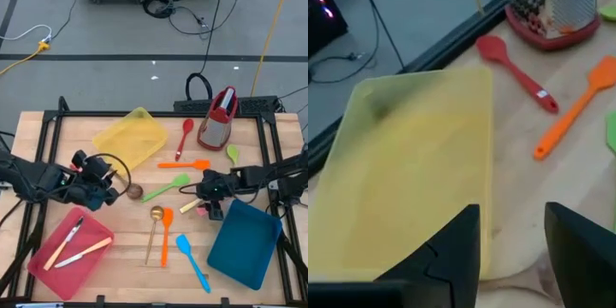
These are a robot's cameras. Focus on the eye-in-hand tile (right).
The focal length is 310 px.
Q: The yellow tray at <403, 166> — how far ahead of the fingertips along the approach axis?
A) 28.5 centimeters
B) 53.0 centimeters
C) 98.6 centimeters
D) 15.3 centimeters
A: A
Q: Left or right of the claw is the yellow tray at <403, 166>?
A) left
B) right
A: A
